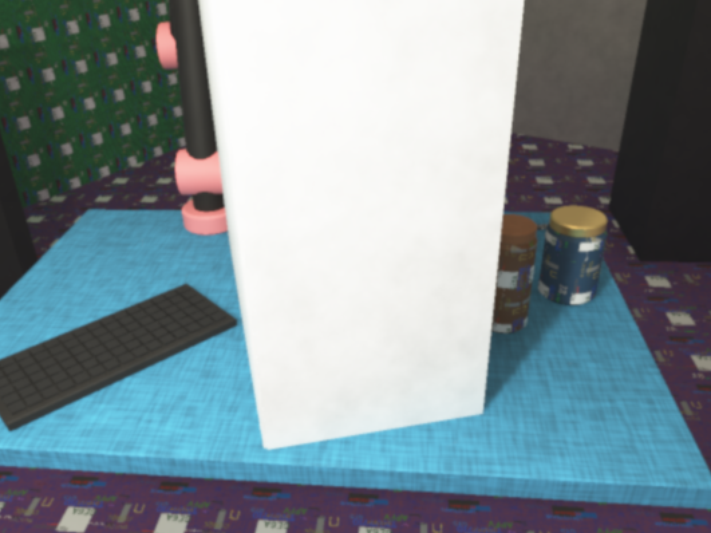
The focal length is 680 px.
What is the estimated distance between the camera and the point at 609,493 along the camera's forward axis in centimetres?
66.0

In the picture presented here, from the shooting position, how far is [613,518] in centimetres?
175.1

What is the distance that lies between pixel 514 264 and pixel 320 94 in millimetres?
378

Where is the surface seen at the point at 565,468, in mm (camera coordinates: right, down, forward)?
(204, 196, 668)

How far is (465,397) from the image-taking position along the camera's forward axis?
2.362 feet

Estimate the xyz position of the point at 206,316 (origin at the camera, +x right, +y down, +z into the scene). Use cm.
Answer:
(-19.8, 6.7, 88.7)

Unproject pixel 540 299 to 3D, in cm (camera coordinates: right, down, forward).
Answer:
(25.1, 4.5, 93.7)

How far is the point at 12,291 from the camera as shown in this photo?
3.223 ft

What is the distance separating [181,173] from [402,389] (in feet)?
1.92

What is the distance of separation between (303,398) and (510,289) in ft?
1.00

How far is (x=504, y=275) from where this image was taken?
0.82m

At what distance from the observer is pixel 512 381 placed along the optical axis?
2.576 ft

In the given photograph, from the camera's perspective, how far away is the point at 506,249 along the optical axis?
804mm

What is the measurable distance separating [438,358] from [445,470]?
0.11 metres

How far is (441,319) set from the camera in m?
0.66

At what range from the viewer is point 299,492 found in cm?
182.9

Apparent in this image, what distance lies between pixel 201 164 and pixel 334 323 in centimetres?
55.4
